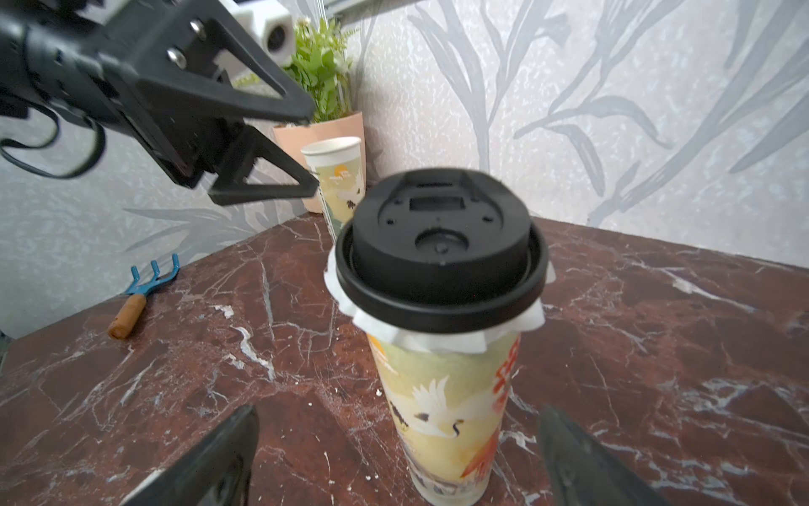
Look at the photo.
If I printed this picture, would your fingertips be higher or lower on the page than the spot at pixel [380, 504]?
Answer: Higher.
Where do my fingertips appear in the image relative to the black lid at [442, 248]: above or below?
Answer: Below.
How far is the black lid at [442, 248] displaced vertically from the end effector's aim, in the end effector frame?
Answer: Up by 4.4 cm.
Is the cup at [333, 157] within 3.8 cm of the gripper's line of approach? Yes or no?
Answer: No.
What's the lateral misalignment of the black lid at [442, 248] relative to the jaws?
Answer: Right by 1.6 cm.
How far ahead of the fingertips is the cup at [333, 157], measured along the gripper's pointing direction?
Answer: 33.7 cm.
